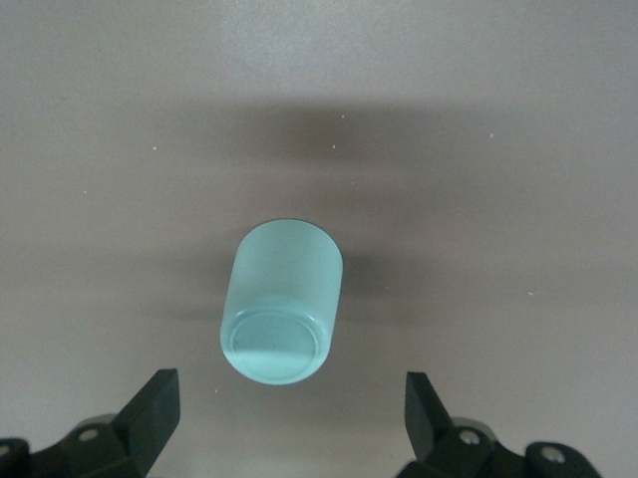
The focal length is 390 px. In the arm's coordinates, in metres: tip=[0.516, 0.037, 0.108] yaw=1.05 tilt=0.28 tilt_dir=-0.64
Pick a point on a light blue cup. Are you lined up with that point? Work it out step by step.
Light blue cup: at (280, 311)
Going straight down, the gripper lands at: (300, 337)
Gap right in the image ≈ -0.009 m
Gap up in the image ≈ 0.016 m
Image right, in the arm's axes = (cos(yaw), sin(yaw)) = (cos(1.05), sin(1.05)) = (0.498, 0.867)
Image up, in the arm's axes = (-sin(yaw), cos(yaw)) = (-0.867, 0.498)
Move = gap right × image right + gap up × image up = -0.009 × (0.498, 0.867) + 0.016 × (-0.867, 0.498) = (-0.018, 0.000) m
Goal = tip + move = (0.516, 0.037) + (-0.018, 0.000) = (0.498, 0.037) m
Length of the move = √((-0.018)² + 0.000²) = 0.018 m
Lined up (within 0.02 m)? 0.018 < 0.02, so yes
